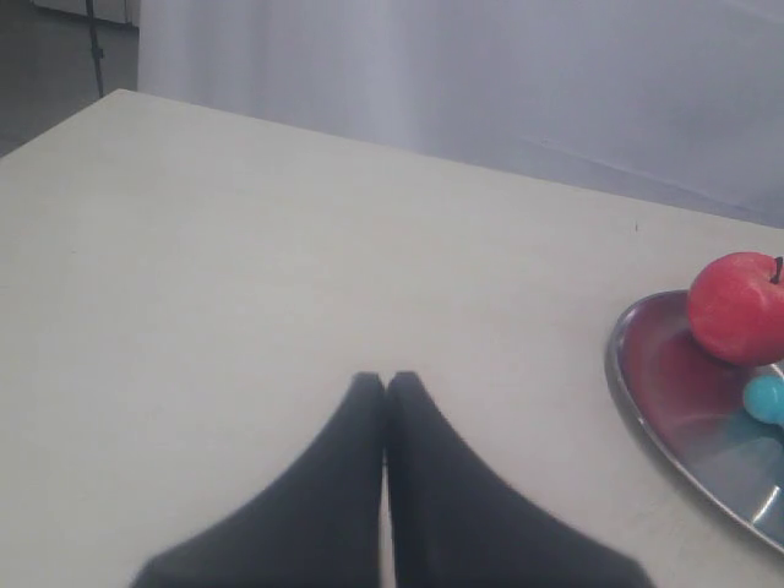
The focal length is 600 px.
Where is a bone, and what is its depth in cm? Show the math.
Location: (767, 397)
Opposite edges: (763, 375), (763, 423)
Size in pixels = 423 − 375 = 48 px
Actual size ≈ 3.0 cm
Distance from the camera = focal length × actual size ÷ size in pixels = 600 × 3.0 ÷ 48 = 37.5 cm
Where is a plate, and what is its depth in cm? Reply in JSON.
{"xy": [654, 397], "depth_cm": 38.7}
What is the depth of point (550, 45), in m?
0.979
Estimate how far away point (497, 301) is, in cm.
46.1
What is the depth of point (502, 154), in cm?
107.6
